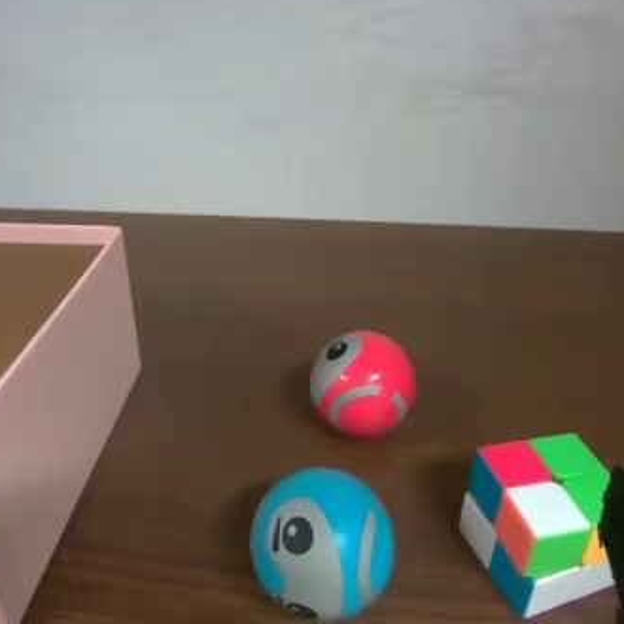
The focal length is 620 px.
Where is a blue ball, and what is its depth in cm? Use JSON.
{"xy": [320, 528], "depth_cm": 23.4}
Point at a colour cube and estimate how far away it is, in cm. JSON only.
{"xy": [537, 481], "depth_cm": 26.0}
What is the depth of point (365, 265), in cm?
54.6
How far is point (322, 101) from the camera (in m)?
0.58
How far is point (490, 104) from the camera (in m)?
0.57
